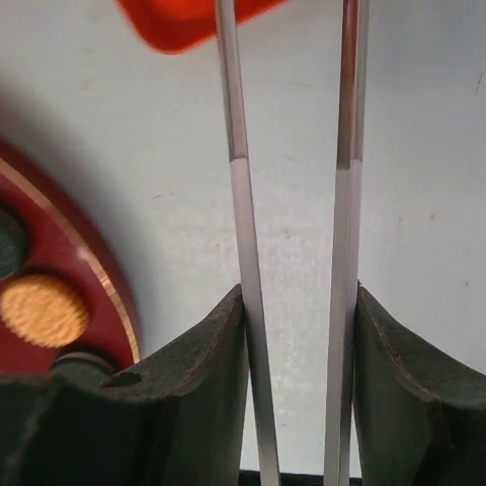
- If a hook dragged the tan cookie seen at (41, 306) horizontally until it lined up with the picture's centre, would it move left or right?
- Right
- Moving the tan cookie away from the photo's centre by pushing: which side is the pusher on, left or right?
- Right
